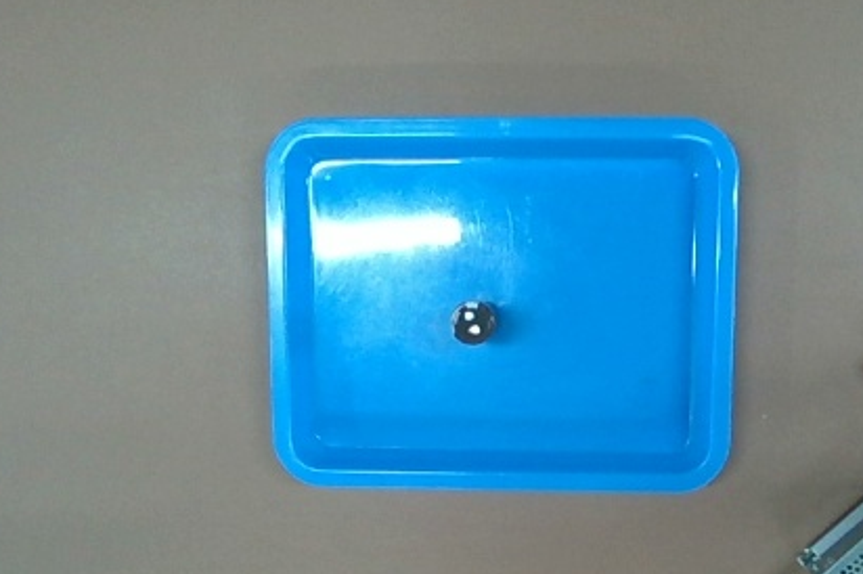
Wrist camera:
Input: How far does the camera sit from the blue tray? Report lengths in centimeters.
Output: 59.8
Input: Hey, how wide's the blue tray? Report lengths in centimeters.
Output: 33.1
